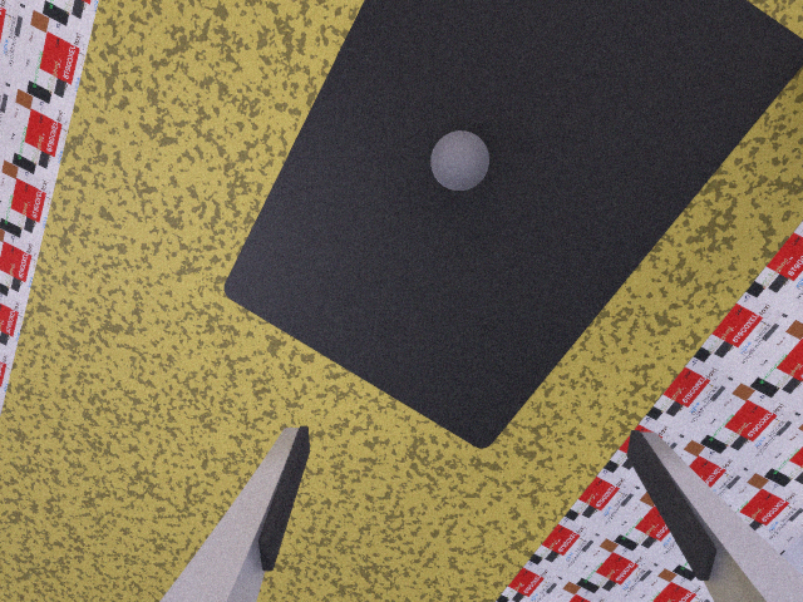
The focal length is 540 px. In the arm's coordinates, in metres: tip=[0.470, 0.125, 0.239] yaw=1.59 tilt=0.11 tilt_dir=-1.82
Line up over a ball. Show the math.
Ball: at (459, 161)
Going straight down, the gripper lands at: (475, 205)
Offset right in the image ≈ -0.011 m
Offset up in the image ≈ 0.035 m
Image right, in the arm's axes = (cos(yaw), sin(yaw)) = (cos(1.59), sin(1.59)) = (-0.019, 1.000)
Image up, in the arm's axes = (-sin(yaw), cos(yaw)) = (-1.000, -0.019)
Move = offset right × image right + offset up × image up = -0.011 × (-0.019, 1.000) + 0.035 × (-1.000, -0.019) = (-0.035, -0.012) m
Goal = tip + move = (0.470, 0.125) + (-0.035, -0.012) = (0.435, 0.113) m
Length of the move = √((-0.035)² + (-0.012)²) = 0.037 m
Lined up before moving (within 0.02 m)? 0.037 ≥ 0.02, so no
